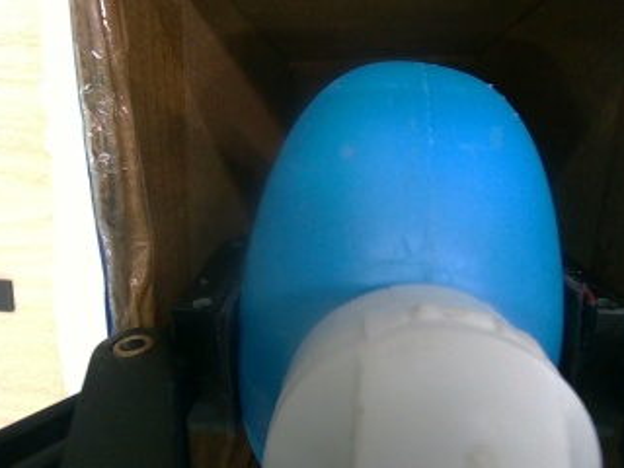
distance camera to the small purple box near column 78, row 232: no small purple box in view
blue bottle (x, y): column 400, row 205
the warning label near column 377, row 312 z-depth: no warning label in this image
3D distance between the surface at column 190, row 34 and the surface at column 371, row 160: 4 centimetres
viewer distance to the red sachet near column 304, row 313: not in this picture
